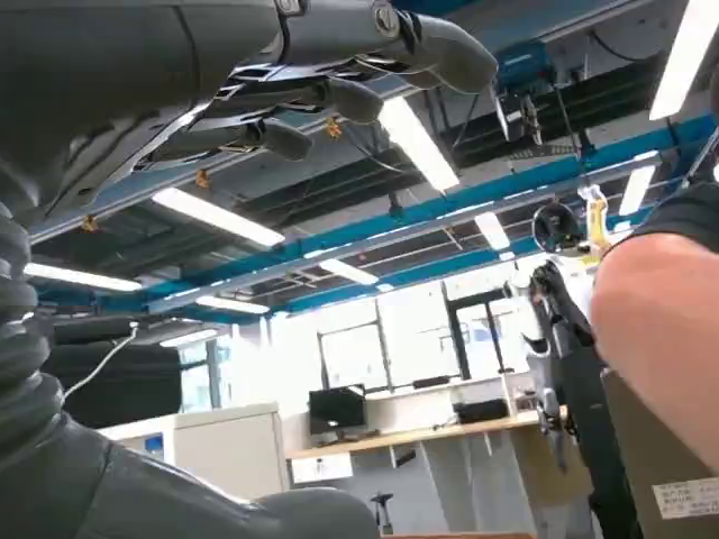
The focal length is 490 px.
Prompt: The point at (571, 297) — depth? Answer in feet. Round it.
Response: 7 feet.

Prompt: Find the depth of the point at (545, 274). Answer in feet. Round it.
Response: 7 feet.

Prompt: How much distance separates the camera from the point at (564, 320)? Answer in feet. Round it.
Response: 7 feet.

